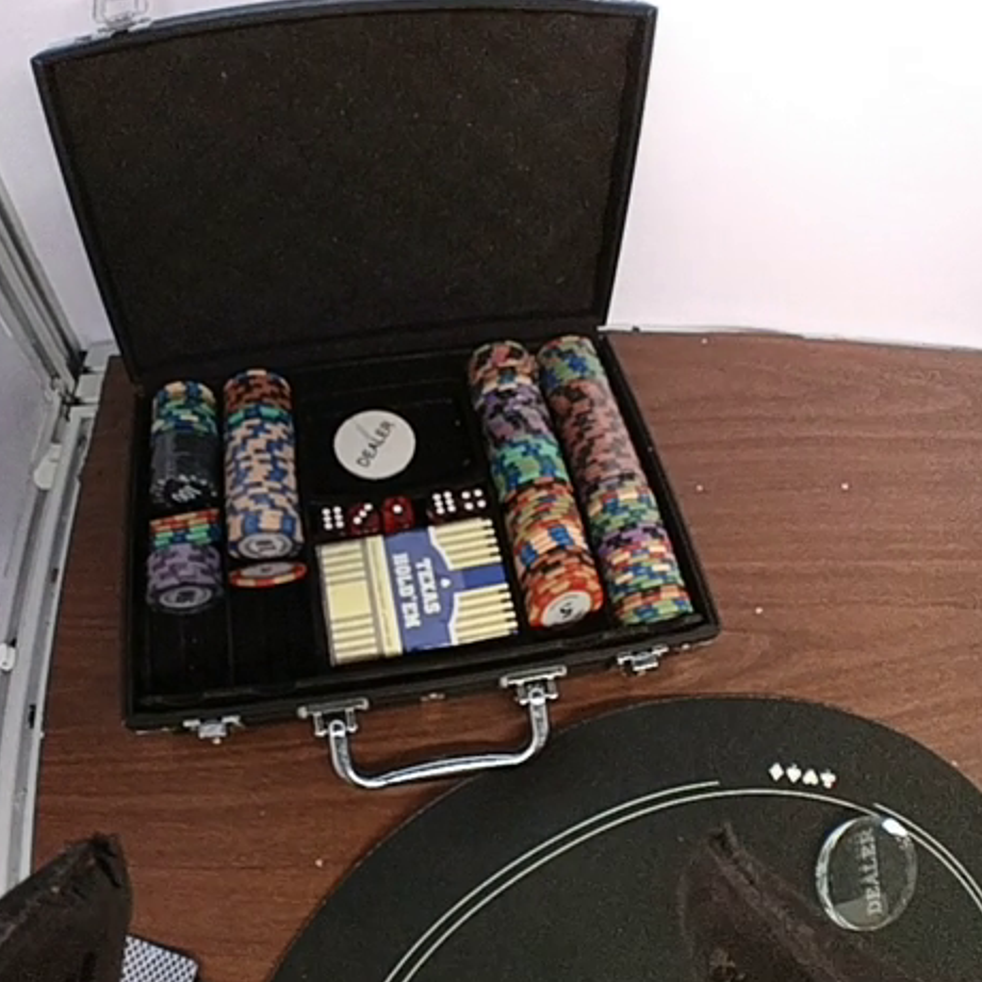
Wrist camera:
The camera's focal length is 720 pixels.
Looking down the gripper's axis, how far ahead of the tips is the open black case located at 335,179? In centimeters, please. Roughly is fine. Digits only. 31
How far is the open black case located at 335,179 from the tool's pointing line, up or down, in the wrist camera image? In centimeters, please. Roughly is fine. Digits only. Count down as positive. -10
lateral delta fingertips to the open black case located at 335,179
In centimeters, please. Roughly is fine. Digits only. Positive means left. 4
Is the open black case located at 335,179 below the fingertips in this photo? no
